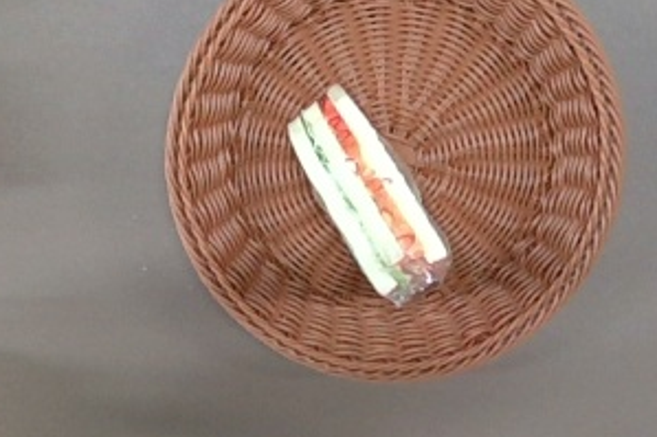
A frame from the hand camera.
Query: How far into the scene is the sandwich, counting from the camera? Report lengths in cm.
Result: about 49.5 cm
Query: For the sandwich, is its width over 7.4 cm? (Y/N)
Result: N
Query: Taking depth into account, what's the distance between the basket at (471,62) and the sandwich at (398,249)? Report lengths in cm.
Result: about 15.7 cm
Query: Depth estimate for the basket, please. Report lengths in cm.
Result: about 56.8 cm
